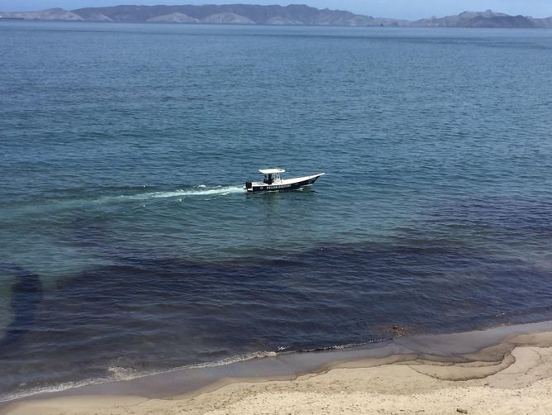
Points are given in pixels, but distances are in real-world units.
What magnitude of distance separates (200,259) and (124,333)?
1284 centimetres

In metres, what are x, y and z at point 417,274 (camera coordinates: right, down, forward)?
(11.20, 5.26, 51.56)

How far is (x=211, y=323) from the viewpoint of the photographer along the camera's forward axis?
141 feet

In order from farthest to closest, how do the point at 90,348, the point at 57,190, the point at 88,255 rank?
the point at 57,190 > the point at 88,255 > the point at 90,348

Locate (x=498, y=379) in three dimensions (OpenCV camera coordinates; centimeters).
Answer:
(1244, 958, 3644)

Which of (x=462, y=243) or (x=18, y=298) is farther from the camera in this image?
(x=462, y=243)

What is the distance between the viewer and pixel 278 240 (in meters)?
58.4

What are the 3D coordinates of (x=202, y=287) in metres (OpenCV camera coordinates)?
(-5.45, 5.88, 48.09)

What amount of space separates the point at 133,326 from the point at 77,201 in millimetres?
26389

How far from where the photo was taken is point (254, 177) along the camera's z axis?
2968 inches

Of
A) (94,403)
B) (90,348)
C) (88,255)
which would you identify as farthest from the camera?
(88,255)

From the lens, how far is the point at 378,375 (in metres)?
36.7

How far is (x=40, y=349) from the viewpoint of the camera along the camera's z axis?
39156 mm

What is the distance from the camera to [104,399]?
1331 inches

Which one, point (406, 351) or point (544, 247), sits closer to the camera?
point (406, 351)

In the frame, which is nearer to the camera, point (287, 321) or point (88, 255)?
point (287, 321)

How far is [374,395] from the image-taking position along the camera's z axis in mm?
33688

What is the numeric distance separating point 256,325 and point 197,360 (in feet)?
18.4

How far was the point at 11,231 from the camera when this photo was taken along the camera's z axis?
190 feet

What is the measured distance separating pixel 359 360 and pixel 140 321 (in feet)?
47.6

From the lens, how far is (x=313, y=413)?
30.9 metres

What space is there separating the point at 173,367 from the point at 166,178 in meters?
38.5

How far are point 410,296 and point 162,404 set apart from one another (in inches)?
851
